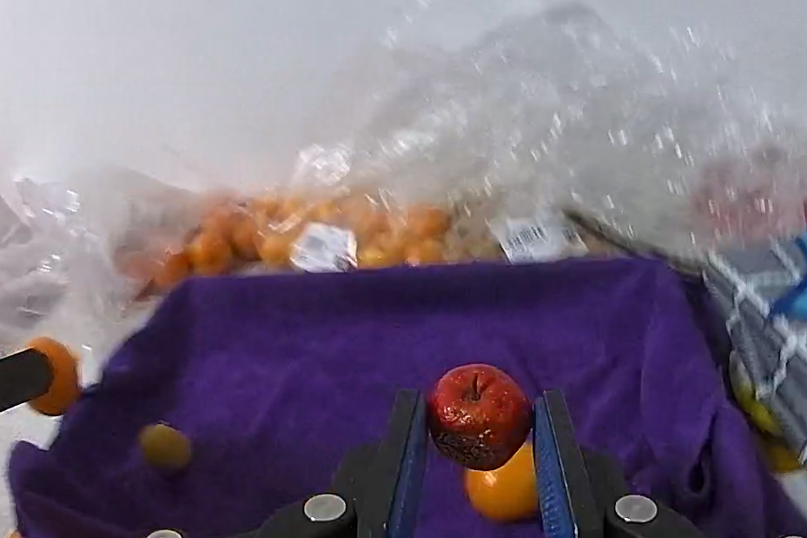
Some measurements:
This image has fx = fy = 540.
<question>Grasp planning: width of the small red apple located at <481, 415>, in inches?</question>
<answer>about 0.9 inches</answer>
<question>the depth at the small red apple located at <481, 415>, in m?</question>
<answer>about 0.113 meters</answer>
